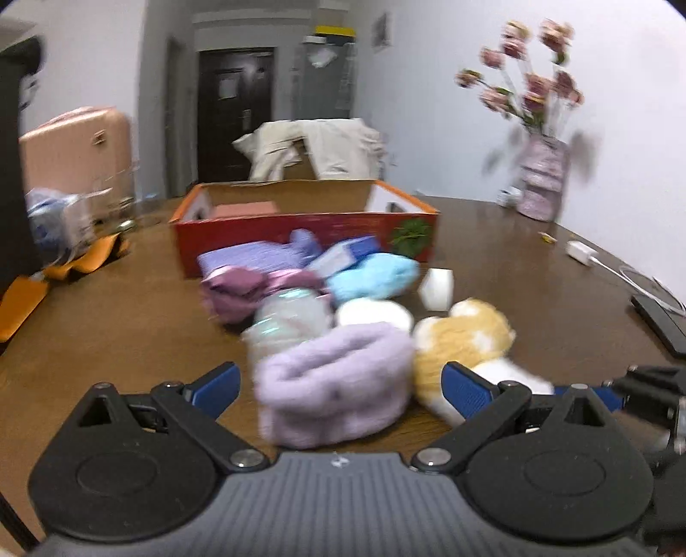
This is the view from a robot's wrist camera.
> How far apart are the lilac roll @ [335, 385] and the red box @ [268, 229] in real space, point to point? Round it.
approximately 23cm
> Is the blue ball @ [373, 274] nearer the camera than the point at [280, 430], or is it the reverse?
the point at [280, 430]
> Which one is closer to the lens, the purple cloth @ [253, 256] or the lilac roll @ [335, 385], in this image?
the lilac roll
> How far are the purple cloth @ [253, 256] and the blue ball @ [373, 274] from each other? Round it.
approximately 12cm
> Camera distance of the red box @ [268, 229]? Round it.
approximately 34cm
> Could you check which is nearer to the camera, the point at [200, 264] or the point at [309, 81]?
the point at [200, 264]
